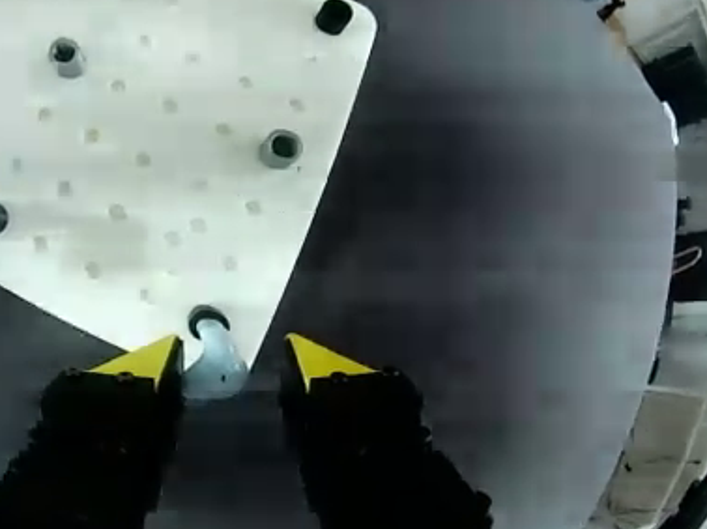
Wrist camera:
**Question:** Compute the depth of pixel (504, 98) in camera coordinates. Measure in cm. Round it. Say it as you would aloud.
**Answer:** nineteen centimetres

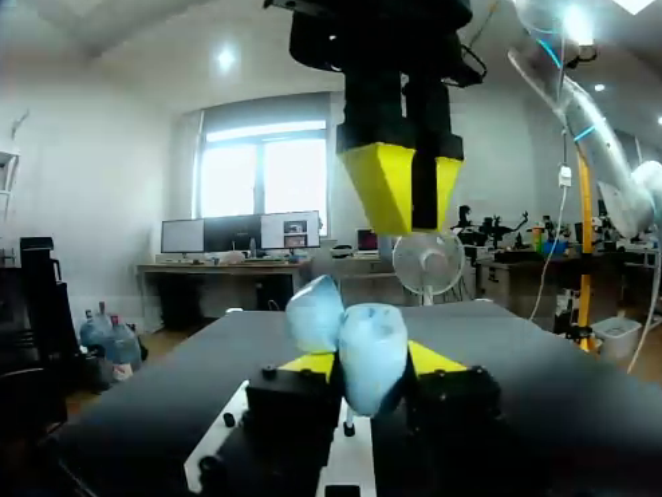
**Question:** Compute the depth of pixel (532, 260) in camera coordinates. Measure in cm. Round it. Say it as you would aloud.
**Answer:** one hundred thirty-five centimetres

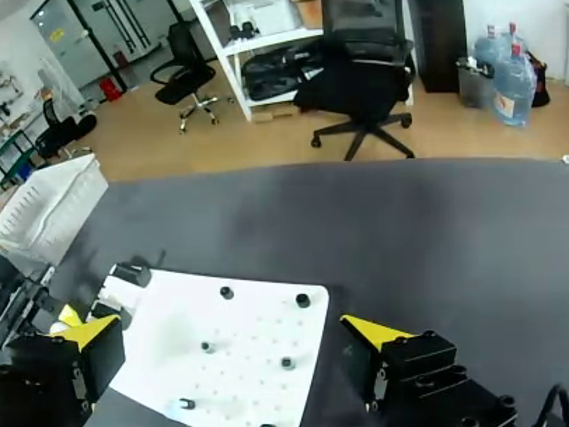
**Question:** Compute the depth of pixel (280, 9) in camera coordinates. Measure in cm. Round it. Say it as you would aloud.
**Answer:** one hundred forty centimetres

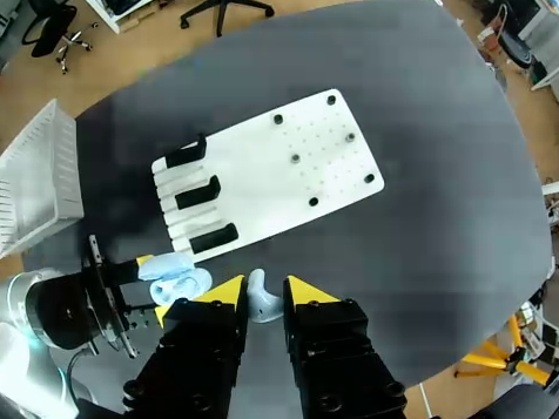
**Question:** Compute the depth of pixel (377, 162) in camera coordinates. Measure in cm. Round it. Say it as you would aloud.
**Answer:** thirty-two centimetres

